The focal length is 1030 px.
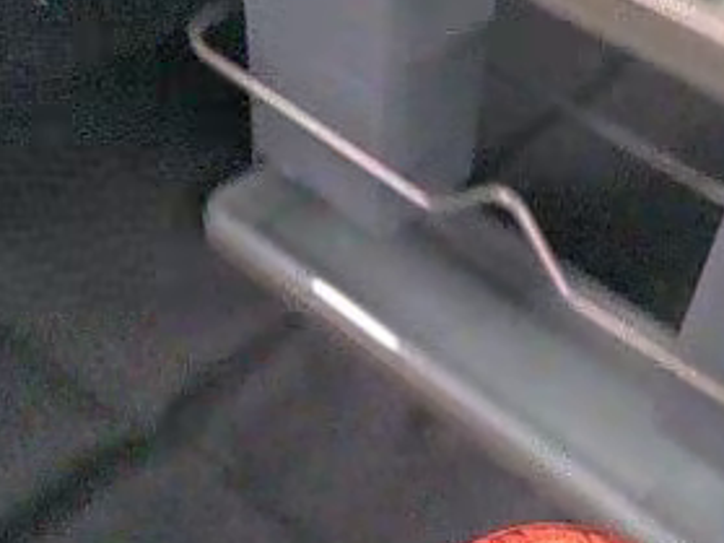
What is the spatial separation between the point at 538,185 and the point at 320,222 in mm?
87

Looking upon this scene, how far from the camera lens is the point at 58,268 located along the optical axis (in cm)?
34.9

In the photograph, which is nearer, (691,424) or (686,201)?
(691,424)

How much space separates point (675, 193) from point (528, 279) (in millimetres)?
83

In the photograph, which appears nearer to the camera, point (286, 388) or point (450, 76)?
point (450, 76)

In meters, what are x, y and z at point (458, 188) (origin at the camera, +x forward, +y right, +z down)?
(0.319, 0.030, -0.026)

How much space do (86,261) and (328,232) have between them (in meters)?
0.080

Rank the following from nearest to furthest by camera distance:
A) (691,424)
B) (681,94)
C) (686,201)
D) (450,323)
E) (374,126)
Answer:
(691,424) → (374,126) → (450,323) → (686,201) → (681,94)

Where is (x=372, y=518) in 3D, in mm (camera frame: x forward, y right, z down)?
(291, 3, 70)

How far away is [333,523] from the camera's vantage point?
0.290m

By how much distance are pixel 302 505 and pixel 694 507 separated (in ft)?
0.365

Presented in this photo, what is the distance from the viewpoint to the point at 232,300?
341 millimetres

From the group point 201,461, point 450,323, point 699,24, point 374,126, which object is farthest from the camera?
point 450,323

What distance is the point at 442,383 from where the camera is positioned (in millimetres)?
301

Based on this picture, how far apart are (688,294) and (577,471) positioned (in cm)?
9.9

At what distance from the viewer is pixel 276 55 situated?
0.943ft

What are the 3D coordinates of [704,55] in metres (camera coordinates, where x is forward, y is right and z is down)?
(0.177, 0.061, -0.039)

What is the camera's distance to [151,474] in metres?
0.301

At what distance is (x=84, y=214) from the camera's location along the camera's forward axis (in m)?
0.365

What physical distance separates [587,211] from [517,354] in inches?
3.12

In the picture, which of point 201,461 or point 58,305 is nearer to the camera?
point 201,461

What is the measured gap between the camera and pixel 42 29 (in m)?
0.433

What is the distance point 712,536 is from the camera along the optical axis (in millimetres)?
275
